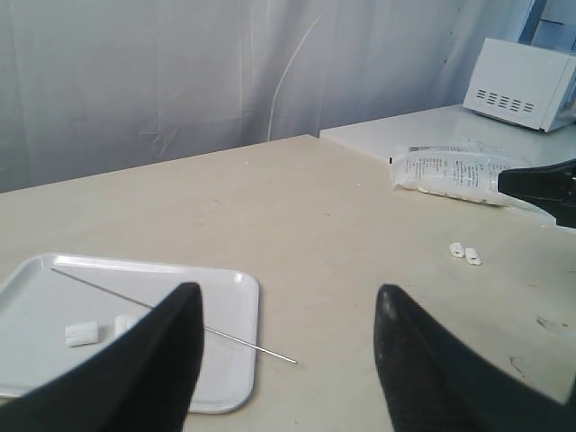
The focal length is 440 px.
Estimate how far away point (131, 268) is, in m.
0.515
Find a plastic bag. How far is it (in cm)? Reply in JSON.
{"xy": [450, 172], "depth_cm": 85.0}
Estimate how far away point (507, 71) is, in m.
1.462
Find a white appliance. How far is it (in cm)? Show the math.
Pixel: (526, 81)
Endpoints: (516, 125), (532, 46)
Size in the image = sqrt((532 - 516)^2 + (125 - 46)^2) = 81 px
True size: about 25.0 cm
Depth = focal length * true size / size in the image = 440 * 25.0 / 81 = 135.8 cm
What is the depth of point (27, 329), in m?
0.413
